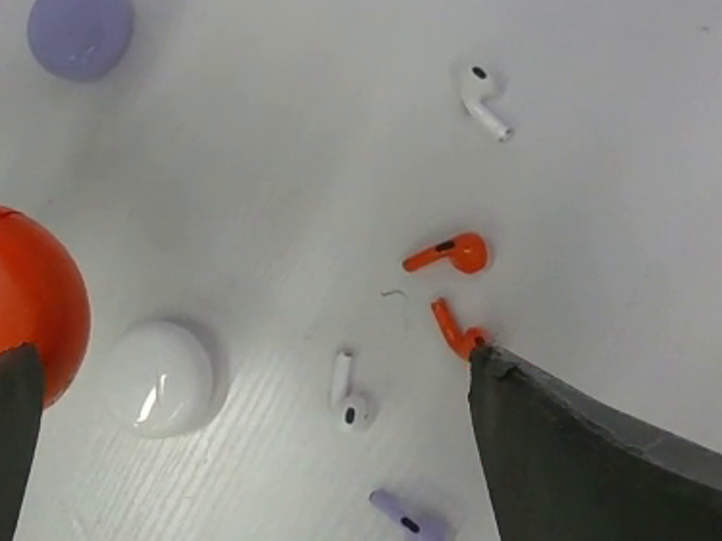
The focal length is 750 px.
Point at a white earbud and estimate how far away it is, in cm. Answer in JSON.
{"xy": [476, 81], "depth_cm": 29.6}
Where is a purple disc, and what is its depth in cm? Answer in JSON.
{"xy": [81, 22], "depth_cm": 34.5}
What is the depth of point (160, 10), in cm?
35.2
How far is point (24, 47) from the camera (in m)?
0.371
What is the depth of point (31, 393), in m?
0.143
